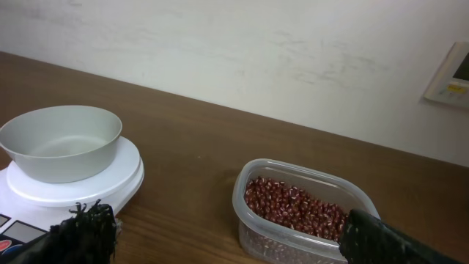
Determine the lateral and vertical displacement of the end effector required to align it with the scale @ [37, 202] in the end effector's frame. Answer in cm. left: 20.4 cm, down: 9.7 cm
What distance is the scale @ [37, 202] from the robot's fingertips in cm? about 25.6 cm
